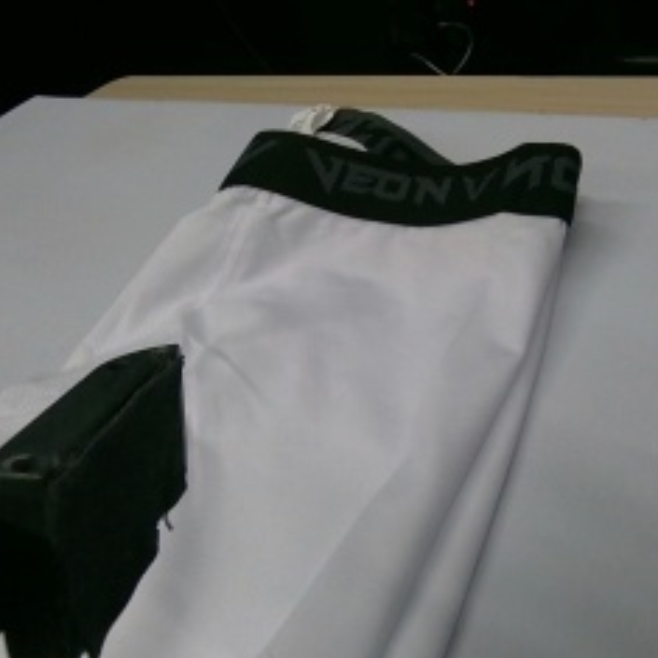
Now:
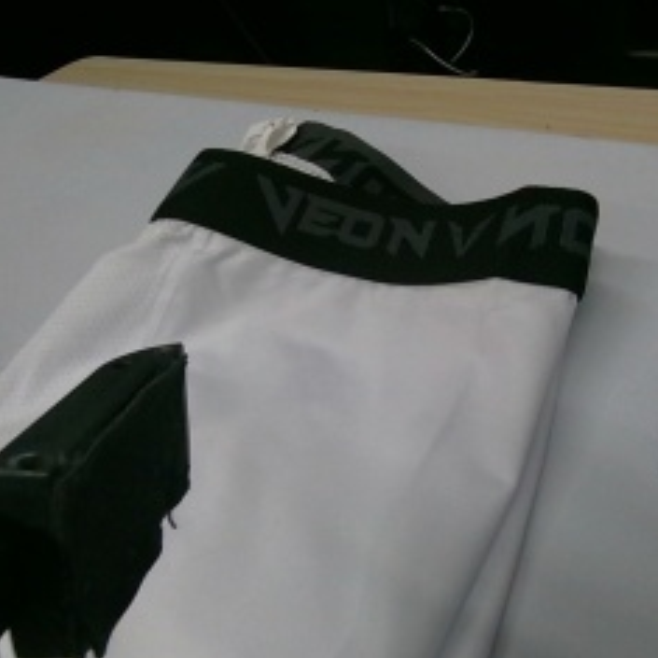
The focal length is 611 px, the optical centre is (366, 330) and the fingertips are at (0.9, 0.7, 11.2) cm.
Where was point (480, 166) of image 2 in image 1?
[484, 140]
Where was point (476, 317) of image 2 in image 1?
[488, 243]
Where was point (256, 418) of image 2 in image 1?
[315, 330]
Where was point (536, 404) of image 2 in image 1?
[537, 300]
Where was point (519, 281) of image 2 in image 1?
[520, 213]
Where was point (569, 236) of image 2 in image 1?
[559, 178]
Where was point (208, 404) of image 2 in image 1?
[278, 322]
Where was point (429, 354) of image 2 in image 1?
[452, 274]
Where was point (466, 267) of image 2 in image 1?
[478, 207]
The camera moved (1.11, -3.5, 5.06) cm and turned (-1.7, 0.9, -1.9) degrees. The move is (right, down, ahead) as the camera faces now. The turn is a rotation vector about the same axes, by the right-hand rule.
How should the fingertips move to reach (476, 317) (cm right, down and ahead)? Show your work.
In image 1: (488, 243)
Lens distortion: small
Without the rotation = (488, 243) rotated by (1.7, -0.9, 1.9) degrees = (482, 229)
Shift in y = 229 − 317 = -88 px
Pixels from centre = 229 − 330 = -101 px
Depth = (focal length × move down − pixels from centre × move ahead) ÷ shift = (611 × (-3.5) − (-101) × 5.06) ÷ (-88) = (-2138.5 − (-511.06)) ÷ (-88) = -1627.44 ÷ (-88) = 18.5 cm
Right of the camera = (x − centre x) × depth ÷ focal length = (476 − 366) × 18.5 ÷ 611 = 3.3 cm
Down from the camera = (y − centre y) × depth ÷ focal length = (317 − 330) × 18.5 ÷ 611 = -0.4 cm
Offset = (right, down, depth) − fingertips = (3.3, -0.4, 18.5) − (0.9, 0.7, 11.2) = (2.4, -1.1, 7.3) cm
Between the fingers? no
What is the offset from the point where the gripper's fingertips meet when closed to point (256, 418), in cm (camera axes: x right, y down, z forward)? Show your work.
In image 1: (315, 330)
Lens distortion: small
Without the rotation = (315, 330) rotated by (1.7, -0.9, 1.9) degrees = (306, 310)
Shift in y = 310 − 418 = -108 px
Pixels from centre = 310 − 330 = -20 px
Depth = (focal length × move down − pixels from centre × move ahead) ÷ shift = (611 × (-3.5) − (-20) × 5.06) ÷ (-108) = (-2138.5 − (-101.2)) ÷ (-108) = -2037.3 ÷ (-108) = 18.9 cm
Right of the camera = (x − centre x) × depth ÷ focal length = (256 − 366) × 18.9 ÷ 611 = -3.4 cm
Down from the camera = (y − centre y) × depth ÷ focal length = (418 − 330) × 18.9 ÷ 611 = 2.7 cm
Offset = (right, down, depth) − fingertips = (-3.4, 2.7, 18.9) − (0.9, 0.7, 11.2) = (-4.3, 2.0, 7.7) cm
Between the fingers? no
